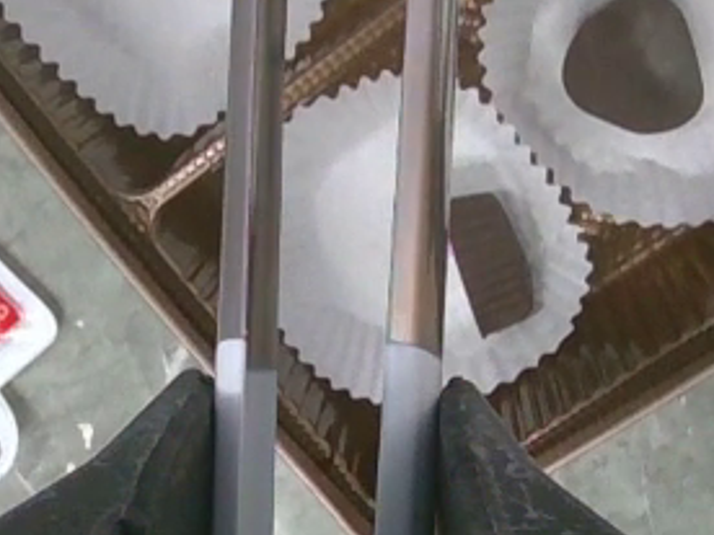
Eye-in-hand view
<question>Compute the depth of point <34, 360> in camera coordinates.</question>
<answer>About 31.6 cm.</answer>
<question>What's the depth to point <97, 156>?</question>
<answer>About 24.9 cm.</answer>
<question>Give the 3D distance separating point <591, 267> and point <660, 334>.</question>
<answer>About 2.8 cm.</answer>
